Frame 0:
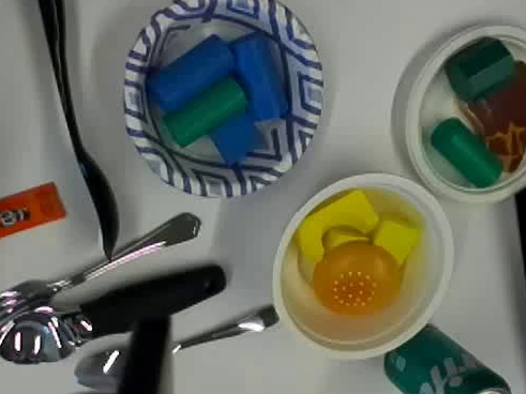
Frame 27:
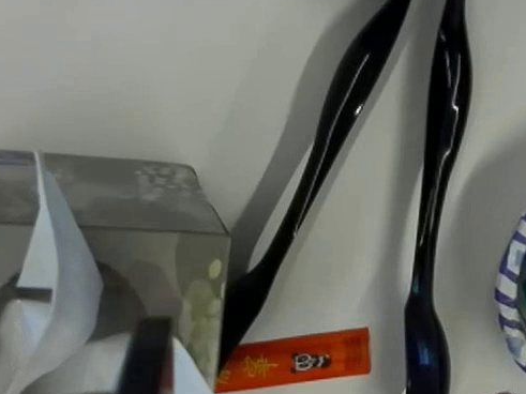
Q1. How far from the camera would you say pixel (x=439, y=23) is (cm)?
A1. 41.5 centimeters.

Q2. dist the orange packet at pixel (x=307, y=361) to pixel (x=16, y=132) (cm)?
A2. 20.3 centimeters.

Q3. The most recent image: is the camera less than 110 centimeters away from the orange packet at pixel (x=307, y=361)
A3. Yes.

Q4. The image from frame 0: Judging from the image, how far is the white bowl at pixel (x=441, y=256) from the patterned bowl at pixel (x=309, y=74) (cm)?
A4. 18.6 centimeters.

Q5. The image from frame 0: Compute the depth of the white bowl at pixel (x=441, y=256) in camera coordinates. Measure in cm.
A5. 64.5 centimeters.

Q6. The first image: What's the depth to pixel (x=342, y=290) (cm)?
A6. 64.2 centimeters.

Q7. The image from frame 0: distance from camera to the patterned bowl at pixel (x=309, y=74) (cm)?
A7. 59.4 centimeters.

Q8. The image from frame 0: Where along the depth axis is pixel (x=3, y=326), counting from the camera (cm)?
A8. 58.3 centimeters.

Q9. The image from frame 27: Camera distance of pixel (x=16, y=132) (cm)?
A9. 38.6 centimeters.

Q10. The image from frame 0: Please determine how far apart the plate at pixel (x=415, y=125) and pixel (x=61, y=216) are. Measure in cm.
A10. 29.3 centimeters.

